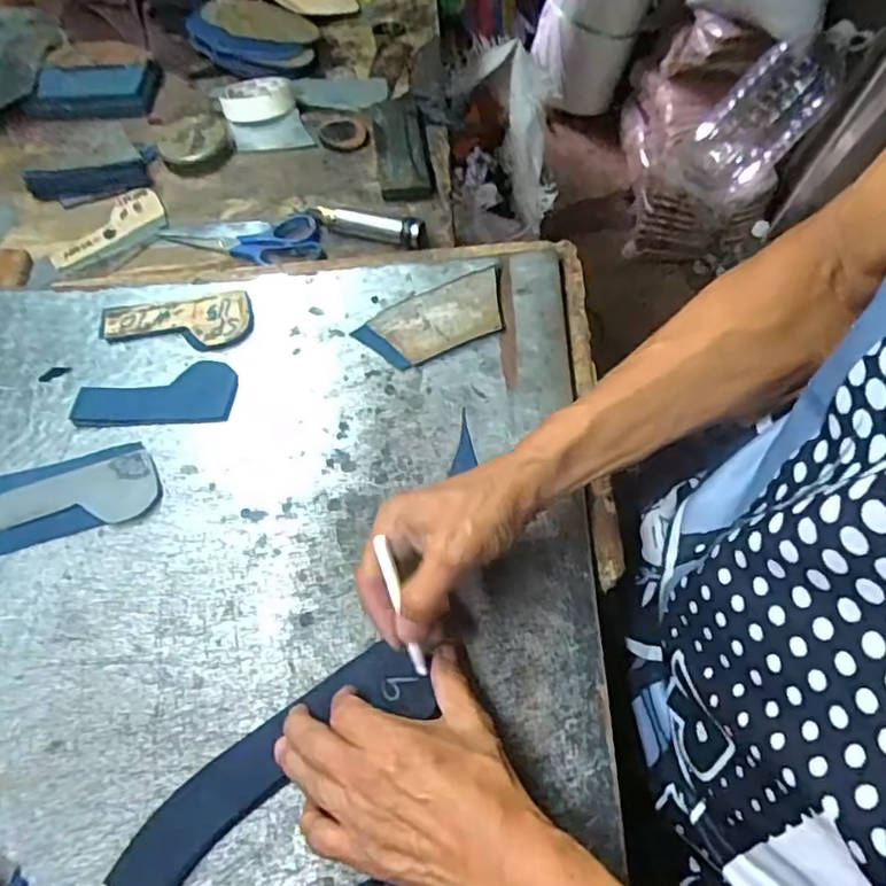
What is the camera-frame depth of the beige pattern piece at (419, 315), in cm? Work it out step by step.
Edges: (350, 334), (500, 270)
Actual size parallel to the image plane ~ 13.8 cm
Apparent size = sqrt((500 - 350)**2 + (334 - 270)**2) = 163 px
Focal length ~ 660 px
Distance from the camera = focal length * actual size / apparent size = 660 * 13.8 / 163 = 55.9 cm
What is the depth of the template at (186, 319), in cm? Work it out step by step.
Edges: (100, 337), (253, 317)
Actual size parallel to the image plane ~ 13.7 cm
Apparent size = sqrt((253 - 100)**2 + (337 - 317)**2) = 154 px
Distance from the camera = focal length * actual size / apparent size = 660 * 13.7 / 154 = 58.7 cm
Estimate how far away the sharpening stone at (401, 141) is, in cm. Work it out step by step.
Edges: (391, 98), (411, 201)
Actual size parallel to the image plane ~ 11.4 cm
Apparent size = sqrt((411 - 391)**2 + (201 - 98)**2) = 105 px
Distance from the camera = focal length * actual size / apparent size = 660 * 11.4 / 105 = 71.7 cm
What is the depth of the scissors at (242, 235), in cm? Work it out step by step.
Edges: (162, 239), (320, 222)
Actual size parallel to the image plane ~ 15.9 cm
Apparent size = sqrt((320 - 162)**2 + (239 - 222)**2) = 159 px
Distance from the camera = focal length * actual size / apparent size = 660 * 15.9 / 159 = 66.0 cm
